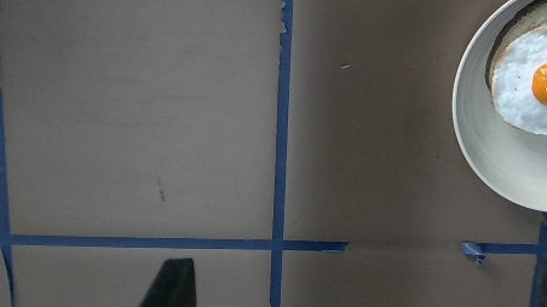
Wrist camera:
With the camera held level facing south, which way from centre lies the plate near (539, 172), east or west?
West.
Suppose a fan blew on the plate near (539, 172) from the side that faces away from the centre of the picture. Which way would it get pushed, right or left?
Left.
